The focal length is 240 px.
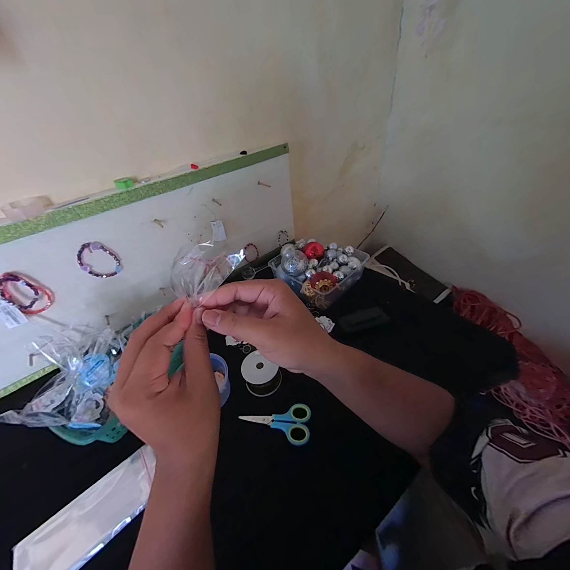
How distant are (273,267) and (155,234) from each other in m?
0.286

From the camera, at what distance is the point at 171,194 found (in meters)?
0.528

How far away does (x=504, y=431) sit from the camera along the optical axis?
266mm

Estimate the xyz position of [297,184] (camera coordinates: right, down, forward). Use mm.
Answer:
(44, -358, 866)

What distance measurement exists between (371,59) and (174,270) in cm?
89.2

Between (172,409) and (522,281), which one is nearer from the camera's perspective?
(172,409)

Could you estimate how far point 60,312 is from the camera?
505mm

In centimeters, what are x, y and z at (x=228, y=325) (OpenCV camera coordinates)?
(-5.0, 3.6, 21.5)

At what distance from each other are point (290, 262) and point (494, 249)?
716 millimetres

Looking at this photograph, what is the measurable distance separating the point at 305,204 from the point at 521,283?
0.789 meters

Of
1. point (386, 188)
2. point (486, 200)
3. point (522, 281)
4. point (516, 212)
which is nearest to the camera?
point (516, 212)

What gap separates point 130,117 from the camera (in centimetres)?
47.5

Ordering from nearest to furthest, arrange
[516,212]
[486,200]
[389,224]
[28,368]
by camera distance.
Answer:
[28,368] → [516,212] → [486,200] → [389,224]

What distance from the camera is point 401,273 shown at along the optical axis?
1124 mm

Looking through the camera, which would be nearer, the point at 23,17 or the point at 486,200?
the point at 23,17

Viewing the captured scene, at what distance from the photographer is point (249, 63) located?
1.885ft

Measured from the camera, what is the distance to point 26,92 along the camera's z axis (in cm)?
38.6

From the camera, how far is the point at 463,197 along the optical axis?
783 mm

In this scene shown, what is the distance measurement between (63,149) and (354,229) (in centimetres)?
99.8

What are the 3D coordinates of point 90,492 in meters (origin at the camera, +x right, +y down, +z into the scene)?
(-0.314, 0.336, 0.392)

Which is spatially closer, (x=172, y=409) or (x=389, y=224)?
(x=172, y=409)

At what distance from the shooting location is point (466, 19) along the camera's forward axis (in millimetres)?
637

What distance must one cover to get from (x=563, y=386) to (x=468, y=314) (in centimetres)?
34.4
